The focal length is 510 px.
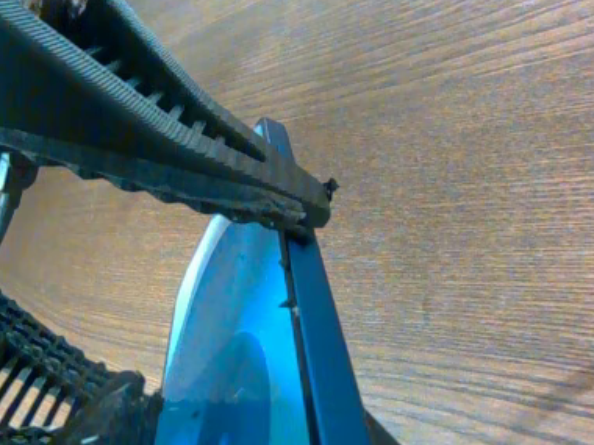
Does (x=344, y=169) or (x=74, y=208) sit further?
(x=74, y=208)

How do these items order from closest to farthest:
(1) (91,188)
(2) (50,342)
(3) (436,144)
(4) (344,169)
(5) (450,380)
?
(2) (50,342), (5) (450,380), (3) (436,144), (4) (344,169), (1) (91,188)

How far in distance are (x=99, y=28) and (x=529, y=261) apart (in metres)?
0.18

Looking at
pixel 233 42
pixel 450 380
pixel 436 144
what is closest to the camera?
pixel 450 380

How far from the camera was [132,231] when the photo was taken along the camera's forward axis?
415mm

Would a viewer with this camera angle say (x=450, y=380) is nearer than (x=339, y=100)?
Yes

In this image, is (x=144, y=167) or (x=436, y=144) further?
(x=436, y=144)

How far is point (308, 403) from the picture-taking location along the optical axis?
0.07m

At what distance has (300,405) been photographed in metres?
0.07

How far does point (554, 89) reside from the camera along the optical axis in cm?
22.5

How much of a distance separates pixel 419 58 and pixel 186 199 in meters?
0.22

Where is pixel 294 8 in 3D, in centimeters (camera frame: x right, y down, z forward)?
(-0.3, -14.8, 34.8)

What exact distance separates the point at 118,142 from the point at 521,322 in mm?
186

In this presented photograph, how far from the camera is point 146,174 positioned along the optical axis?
75mm

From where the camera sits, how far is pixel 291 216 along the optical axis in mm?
90

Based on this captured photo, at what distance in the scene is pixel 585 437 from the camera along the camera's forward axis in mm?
189

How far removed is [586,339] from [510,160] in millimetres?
77

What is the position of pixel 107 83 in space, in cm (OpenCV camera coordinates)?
(-2.7, -2.0, 6.9)

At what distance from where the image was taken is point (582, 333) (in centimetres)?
19.8

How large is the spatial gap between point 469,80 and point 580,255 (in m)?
0.10

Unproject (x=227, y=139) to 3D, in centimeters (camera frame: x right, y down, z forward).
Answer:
(-1.4, -1.6, 9.8)

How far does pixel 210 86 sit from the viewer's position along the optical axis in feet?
1.29
